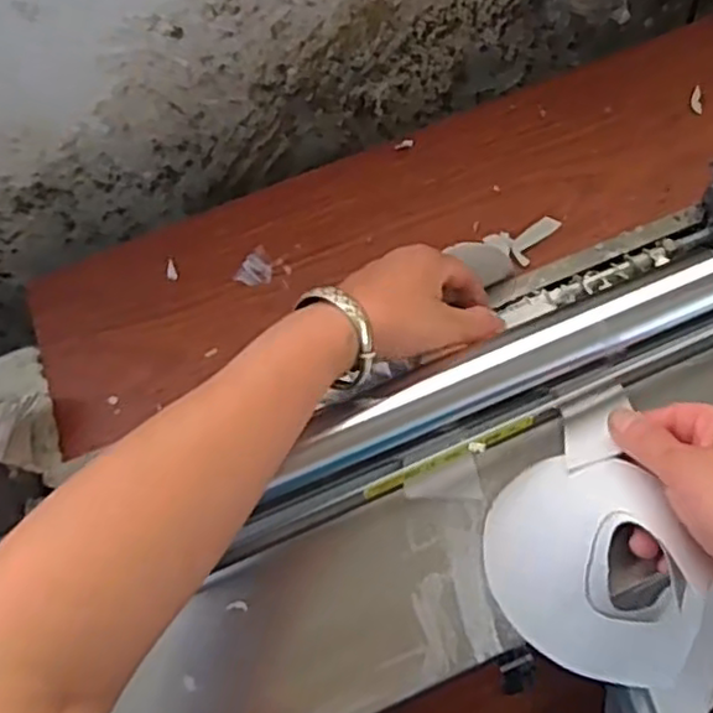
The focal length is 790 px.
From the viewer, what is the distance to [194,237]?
29.92 inches

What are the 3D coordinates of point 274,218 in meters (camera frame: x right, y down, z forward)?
(-0.073, -0.136, 0.755)

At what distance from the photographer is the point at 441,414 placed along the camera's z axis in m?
0.45

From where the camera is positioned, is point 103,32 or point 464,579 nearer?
point 464,579

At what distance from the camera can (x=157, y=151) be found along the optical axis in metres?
0.81

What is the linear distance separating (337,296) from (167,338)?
1.164 ft

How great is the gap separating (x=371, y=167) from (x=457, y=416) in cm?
37.7

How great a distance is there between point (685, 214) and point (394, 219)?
281mm

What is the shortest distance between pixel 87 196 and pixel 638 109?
565 millimetres

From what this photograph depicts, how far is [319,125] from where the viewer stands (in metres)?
0.86

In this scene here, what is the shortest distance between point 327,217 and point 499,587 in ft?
1.35

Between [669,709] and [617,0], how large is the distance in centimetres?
63.8

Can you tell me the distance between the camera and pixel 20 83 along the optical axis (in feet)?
2.23

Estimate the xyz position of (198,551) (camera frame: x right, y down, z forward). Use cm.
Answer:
(-6.4, 8.1, 36.7)

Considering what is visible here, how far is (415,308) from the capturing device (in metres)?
0.44

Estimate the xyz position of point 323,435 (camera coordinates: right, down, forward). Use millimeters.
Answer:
(-14, 39, 447)

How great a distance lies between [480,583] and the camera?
44.0cm

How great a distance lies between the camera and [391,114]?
2.931 ft

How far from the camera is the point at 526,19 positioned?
0.82 metres
